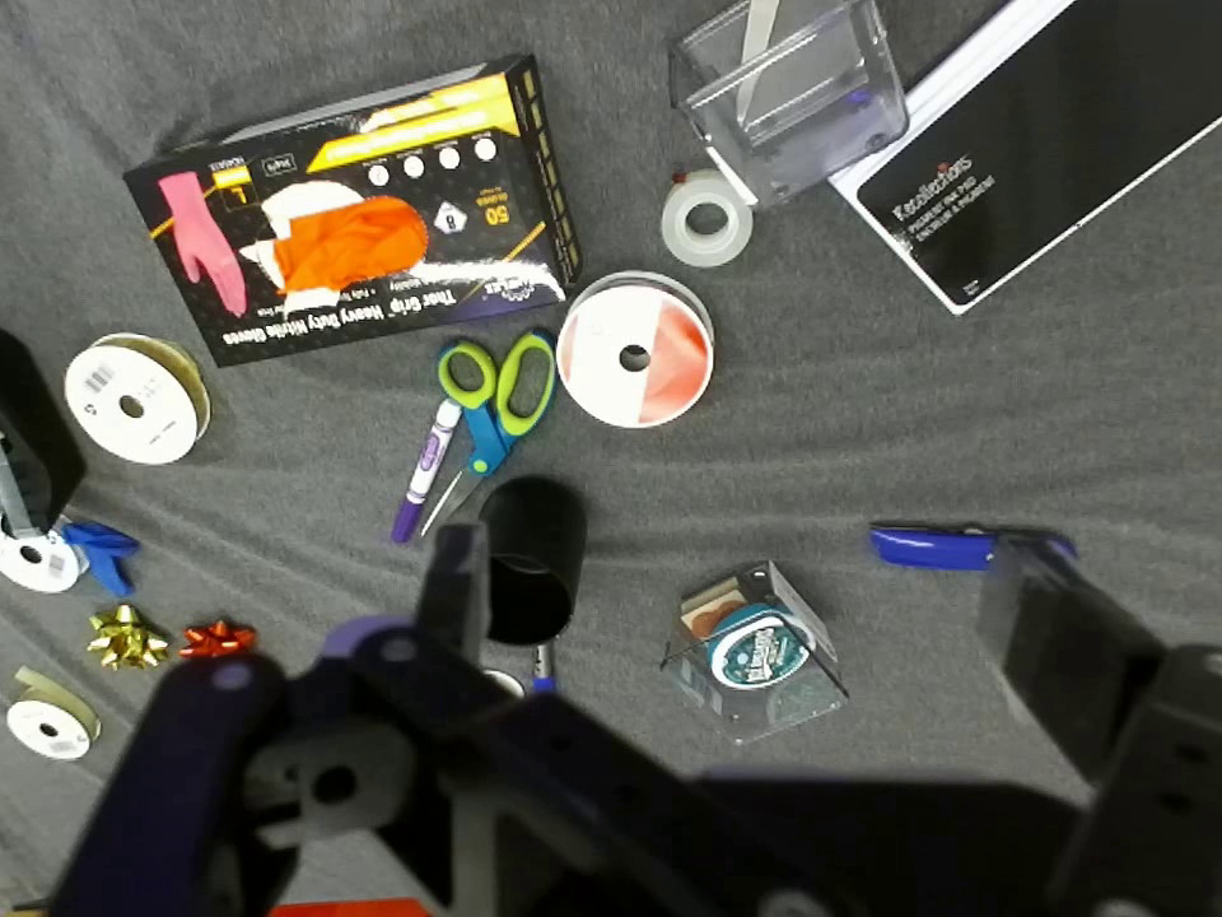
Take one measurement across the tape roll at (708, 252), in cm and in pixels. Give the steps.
True size ≈ 5.9 cm
Edge pixels: (672, 185), (735, 259)
Size in pixels = √((735 − 672)² + (259 − 185)²) = 97 px
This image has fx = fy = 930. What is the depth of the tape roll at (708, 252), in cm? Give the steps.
Depth = focal length × true size / size in pixels = 930 × 5.9 / 97 = 56.6 cm
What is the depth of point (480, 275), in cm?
55.4
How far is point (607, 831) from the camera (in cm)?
7.9
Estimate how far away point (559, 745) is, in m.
0.09
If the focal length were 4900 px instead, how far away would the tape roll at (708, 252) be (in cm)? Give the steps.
Depth = focal length × true size / size in pixels = 4900 × 5.9 / 97 = 298.0 cm
